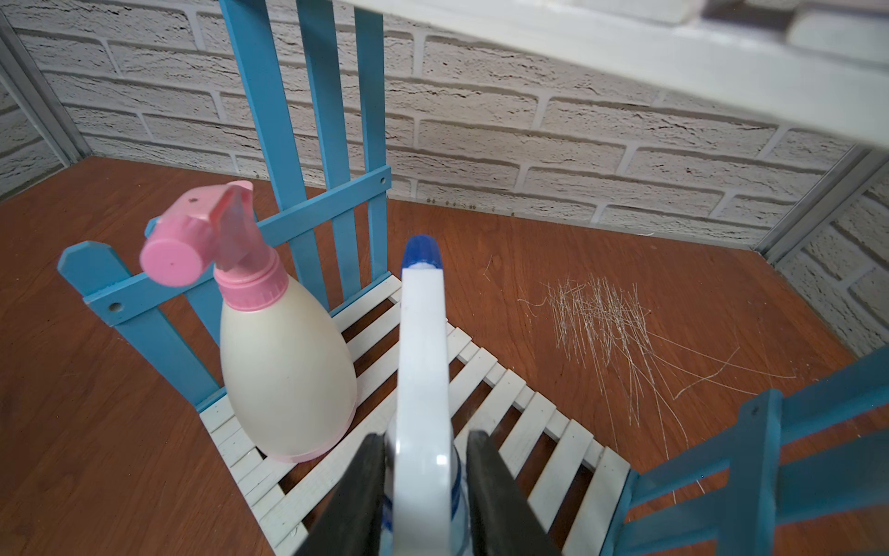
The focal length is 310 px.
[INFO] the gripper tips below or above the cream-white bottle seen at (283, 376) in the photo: below
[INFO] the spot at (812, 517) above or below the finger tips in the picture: below
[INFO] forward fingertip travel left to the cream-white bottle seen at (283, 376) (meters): 0.080
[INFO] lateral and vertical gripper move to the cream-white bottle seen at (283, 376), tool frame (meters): left by 0.089, then down by 0.049
